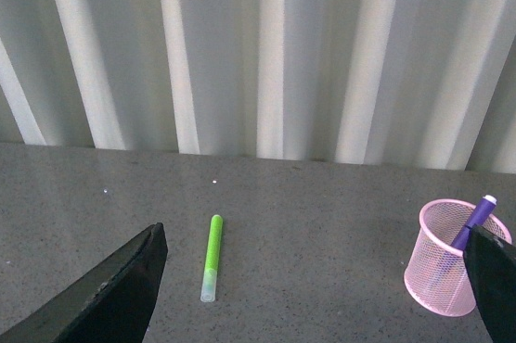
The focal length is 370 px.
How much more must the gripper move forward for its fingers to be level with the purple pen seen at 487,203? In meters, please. 0.240 meters
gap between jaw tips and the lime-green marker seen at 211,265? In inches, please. 14.4 inches
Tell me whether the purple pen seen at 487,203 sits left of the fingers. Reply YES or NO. NO
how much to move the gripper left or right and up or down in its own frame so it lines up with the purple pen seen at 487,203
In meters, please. right: 0.215 meters, then down: 0.165 meters
